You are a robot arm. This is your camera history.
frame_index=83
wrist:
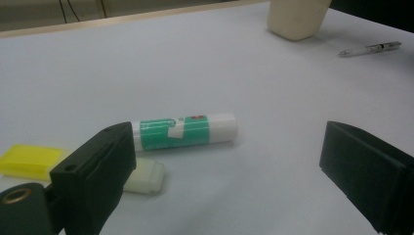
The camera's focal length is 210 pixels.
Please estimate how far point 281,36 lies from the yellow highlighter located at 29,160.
~40.2 cm
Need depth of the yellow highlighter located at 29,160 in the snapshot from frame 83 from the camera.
The yellow highlighter located at 29,160 in the snapshot from frame 83 sits about 15.7 cm away.
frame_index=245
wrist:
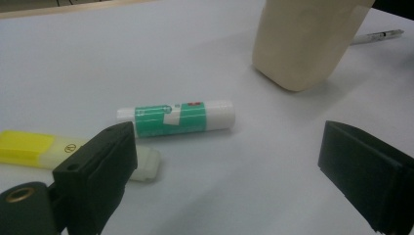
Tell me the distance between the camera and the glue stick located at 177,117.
About 17.2 cm from the camera.
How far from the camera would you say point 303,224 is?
Depth: 14.4 cm.
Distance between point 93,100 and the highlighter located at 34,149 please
Close to 7.2 cm.
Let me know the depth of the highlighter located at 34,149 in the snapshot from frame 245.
That's 15.2 cm.
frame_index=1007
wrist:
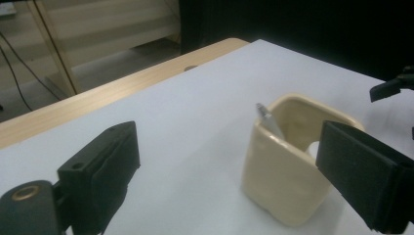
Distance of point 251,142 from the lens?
Around 20.0 cm.
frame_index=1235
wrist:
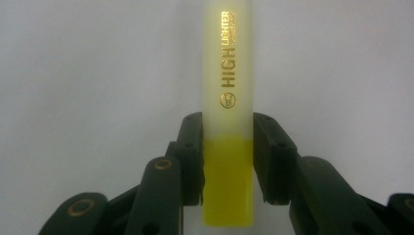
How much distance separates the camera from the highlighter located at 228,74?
It's about 8.3 cm away.
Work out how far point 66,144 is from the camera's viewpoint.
The depth is 12.2 cm.
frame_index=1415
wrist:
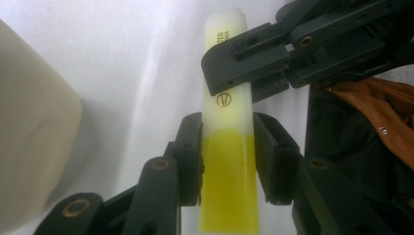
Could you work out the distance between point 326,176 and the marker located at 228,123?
My estimate is 4.0 cm.
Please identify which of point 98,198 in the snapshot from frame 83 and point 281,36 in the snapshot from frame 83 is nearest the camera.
Point 98,198 in the snapshot from frame 83, I think.
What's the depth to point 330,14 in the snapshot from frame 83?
Depth: 51.4 cm.
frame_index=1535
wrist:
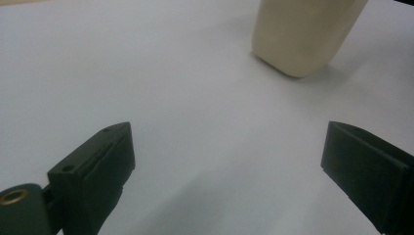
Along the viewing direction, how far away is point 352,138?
Somewhere near 7.8 cm.
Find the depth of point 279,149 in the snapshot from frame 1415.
It's about 7.2 cm away.
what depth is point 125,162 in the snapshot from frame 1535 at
About 8.0 cm from the camera.
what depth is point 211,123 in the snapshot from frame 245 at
About 18.0 cm from the camera.
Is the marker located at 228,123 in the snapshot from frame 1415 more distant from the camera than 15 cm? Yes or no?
No
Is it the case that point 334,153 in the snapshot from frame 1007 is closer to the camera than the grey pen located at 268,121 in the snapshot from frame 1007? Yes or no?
Yes
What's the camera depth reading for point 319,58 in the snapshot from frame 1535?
21.3 cm, roughly.
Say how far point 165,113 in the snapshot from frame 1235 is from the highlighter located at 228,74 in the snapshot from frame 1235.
I get 5.9 cm.
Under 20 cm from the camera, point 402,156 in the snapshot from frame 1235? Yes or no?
Yes
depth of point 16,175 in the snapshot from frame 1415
Roughly 7.8 cm.
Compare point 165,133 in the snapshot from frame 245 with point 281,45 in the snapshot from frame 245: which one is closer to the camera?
Point 165,133 in the snapshot from frame 245, I think.
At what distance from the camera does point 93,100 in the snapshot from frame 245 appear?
I'd estimate 21.1 cm.
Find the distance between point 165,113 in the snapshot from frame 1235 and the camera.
It's about 13.0 cm away.
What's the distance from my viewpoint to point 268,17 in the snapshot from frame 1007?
I'd estimate 106.8 cm.
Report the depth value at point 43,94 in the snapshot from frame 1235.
12.6 cm from the camera.
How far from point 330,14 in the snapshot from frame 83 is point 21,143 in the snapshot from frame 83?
Roughly 63.3 cm in a straight line.
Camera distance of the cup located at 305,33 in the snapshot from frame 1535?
I'd estimate 19.3 cm.
